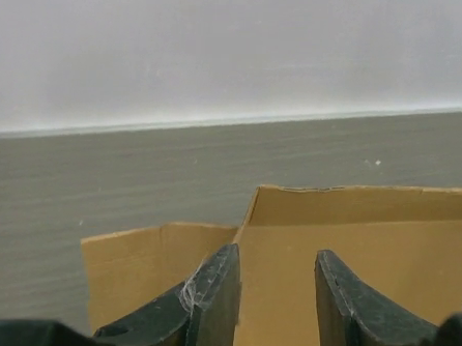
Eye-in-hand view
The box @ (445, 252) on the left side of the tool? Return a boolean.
false
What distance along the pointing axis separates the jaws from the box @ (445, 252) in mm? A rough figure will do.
about 122 millimetres
